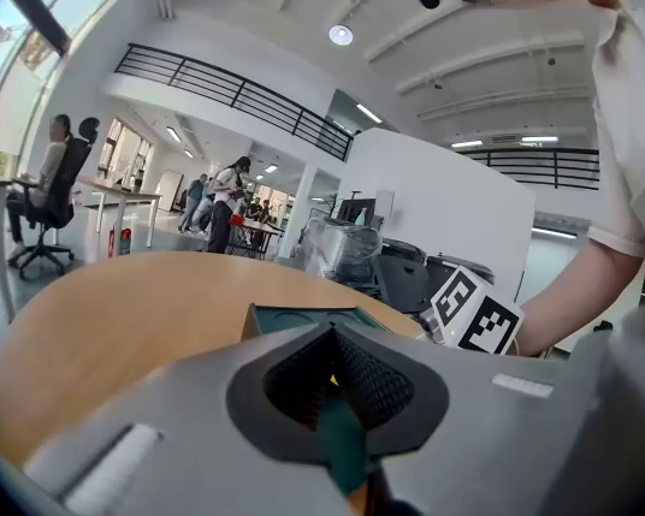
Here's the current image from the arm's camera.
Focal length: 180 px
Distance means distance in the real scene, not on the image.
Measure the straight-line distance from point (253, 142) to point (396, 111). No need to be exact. 4.7m
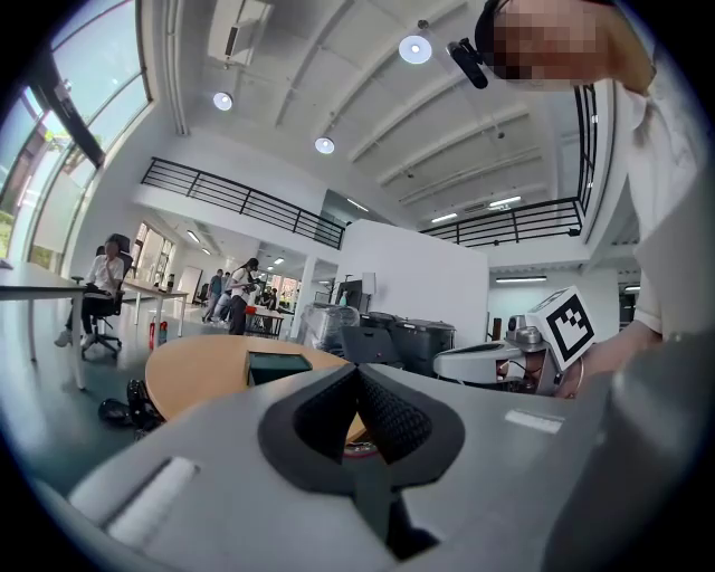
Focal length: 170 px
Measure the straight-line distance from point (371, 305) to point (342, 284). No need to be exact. 0.9m
